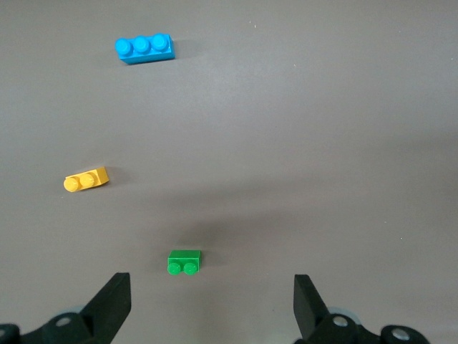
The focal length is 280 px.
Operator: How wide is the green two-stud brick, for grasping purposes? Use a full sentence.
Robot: In reality, the green two-stud brick is 6.5 cm wide.
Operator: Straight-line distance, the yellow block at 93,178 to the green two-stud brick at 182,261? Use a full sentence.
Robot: Going straight from the yellow block at 93,178 to the green two-stud brick at 182,261 covers 23.4 cm.
